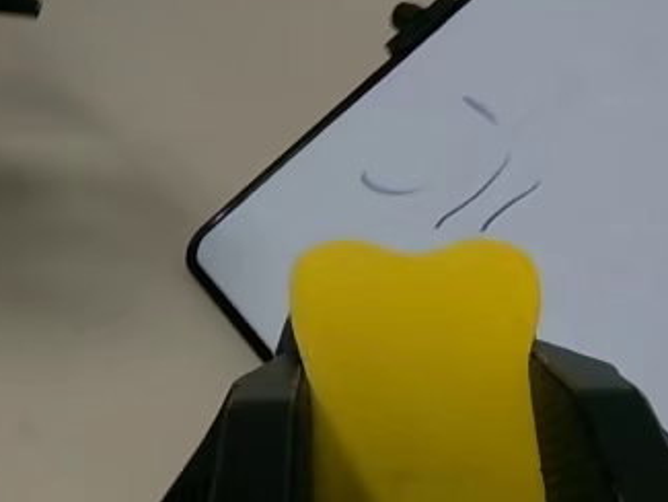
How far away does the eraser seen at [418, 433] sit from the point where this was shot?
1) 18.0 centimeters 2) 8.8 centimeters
2
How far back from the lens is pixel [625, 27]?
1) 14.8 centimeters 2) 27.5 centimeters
2
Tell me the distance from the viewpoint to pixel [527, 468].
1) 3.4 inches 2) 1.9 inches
1
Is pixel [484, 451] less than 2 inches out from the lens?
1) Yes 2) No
2
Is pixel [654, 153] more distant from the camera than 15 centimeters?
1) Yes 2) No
1
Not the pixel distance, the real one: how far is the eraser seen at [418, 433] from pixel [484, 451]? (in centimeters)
0.7 centimeters
